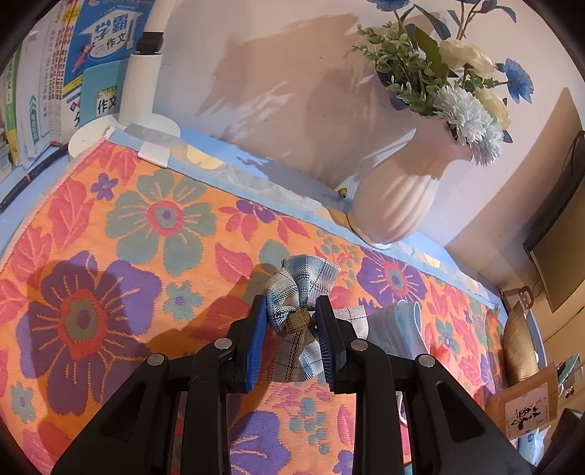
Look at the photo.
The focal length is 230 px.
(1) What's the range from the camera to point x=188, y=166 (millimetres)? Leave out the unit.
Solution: 210
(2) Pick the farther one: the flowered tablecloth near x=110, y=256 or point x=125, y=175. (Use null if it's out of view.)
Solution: point x=125, y=175
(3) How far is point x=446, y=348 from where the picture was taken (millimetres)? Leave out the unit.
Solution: 195
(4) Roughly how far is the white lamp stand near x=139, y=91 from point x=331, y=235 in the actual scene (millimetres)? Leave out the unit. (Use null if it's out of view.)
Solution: 302
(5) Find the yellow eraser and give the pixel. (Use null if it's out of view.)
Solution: null
